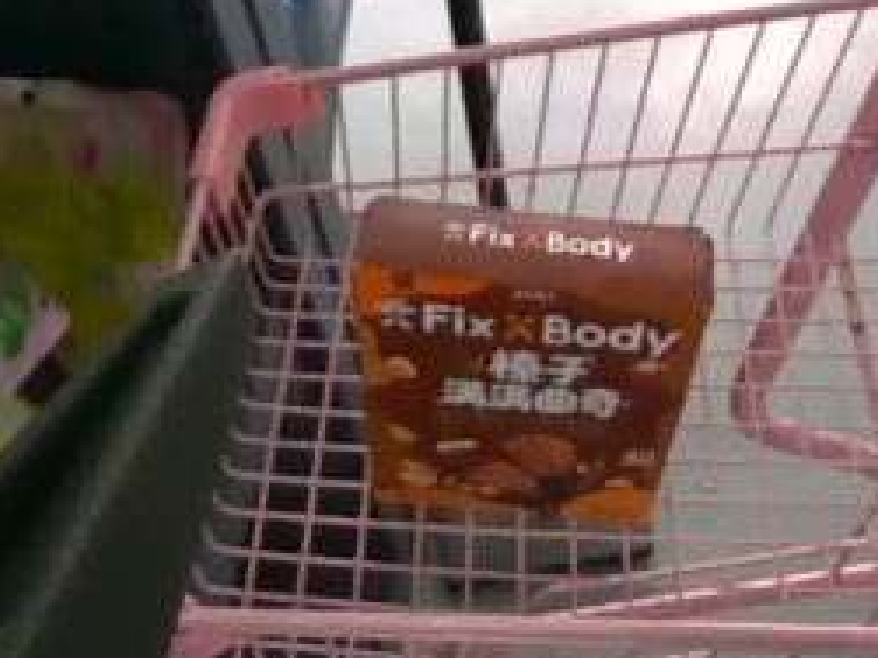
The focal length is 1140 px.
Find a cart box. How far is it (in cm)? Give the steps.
Position in the image: (533, 358)
Opposite edges: (361, 349), (689, 380)
Apparent size = sqrt((689 - 361)**2 + (380 - 349)**2) = 329 px
Physical size ~ 13.3 cm
Distance = focal length * physical size / apparent size = 1140 * 13.3 / 329 = 46.1 cm
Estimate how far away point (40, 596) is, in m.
0.08
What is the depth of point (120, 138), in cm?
60.5
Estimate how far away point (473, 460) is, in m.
0.52
